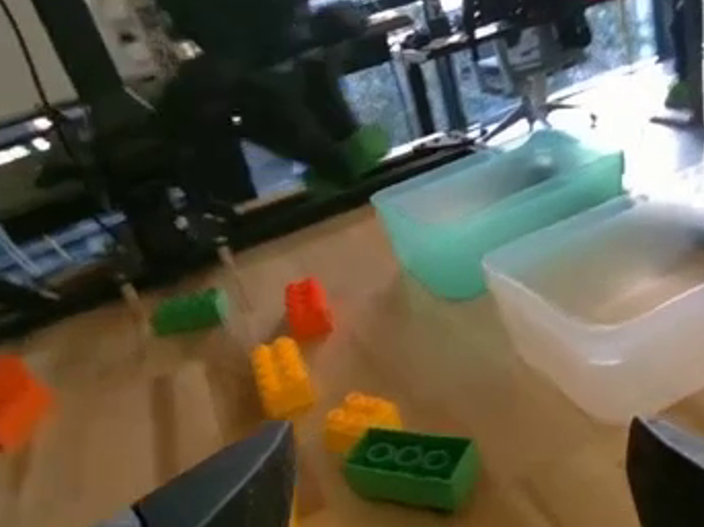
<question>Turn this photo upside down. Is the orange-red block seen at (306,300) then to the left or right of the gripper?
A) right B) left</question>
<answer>A</answer>
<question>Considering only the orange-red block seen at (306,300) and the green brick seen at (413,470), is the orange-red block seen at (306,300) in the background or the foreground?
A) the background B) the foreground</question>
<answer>A</answer>
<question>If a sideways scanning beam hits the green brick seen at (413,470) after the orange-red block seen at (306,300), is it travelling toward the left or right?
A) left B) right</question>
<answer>B</answer>
